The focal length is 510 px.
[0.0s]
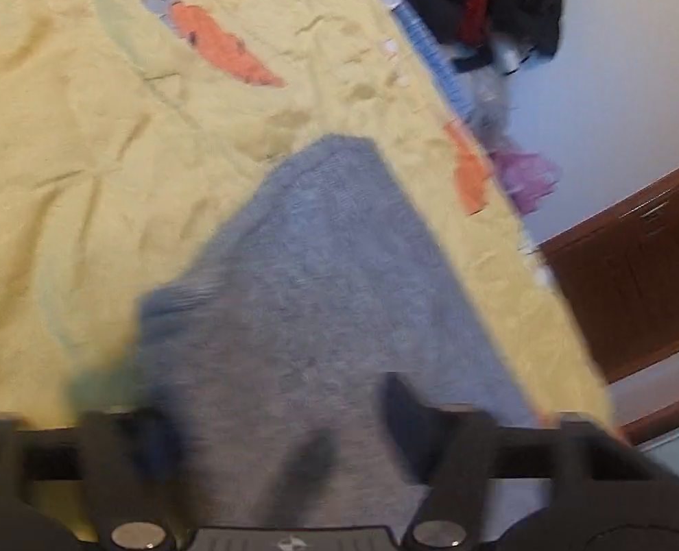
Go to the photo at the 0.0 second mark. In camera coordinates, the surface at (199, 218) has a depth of 18.5 cm.
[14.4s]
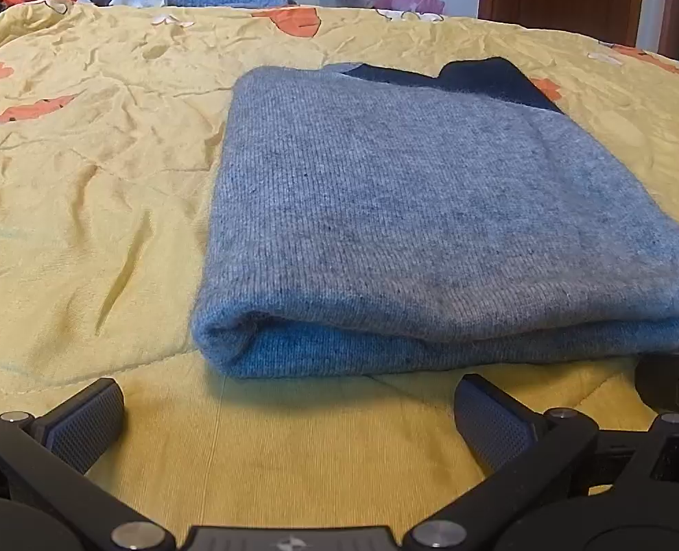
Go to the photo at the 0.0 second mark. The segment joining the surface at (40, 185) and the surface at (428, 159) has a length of 39.8 cm.
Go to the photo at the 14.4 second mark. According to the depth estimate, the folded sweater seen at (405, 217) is 17.8 cm from the camera.
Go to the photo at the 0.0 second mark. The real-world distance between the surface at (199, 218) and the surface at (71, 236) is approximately 5.7 cm.
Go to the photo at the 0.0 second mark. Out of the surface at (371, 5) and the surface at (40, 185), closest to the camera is the surface at (40, 185).
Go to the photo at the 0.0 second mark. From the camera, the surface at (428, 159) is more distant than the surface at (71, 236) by 34.5 cm.
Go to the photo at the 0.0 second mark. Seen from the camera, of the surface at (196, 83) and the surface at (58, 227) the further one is the surface at (196, 83).
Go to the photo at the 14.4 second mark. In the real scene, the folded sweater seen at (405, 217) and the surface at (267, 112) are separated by 9.5 cm, point to point.
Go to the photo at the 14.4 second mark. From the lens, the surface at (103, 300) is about 17.7 cm away.
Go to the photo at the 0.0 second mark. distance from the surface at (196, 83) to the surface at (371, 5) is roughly 43.4 cm
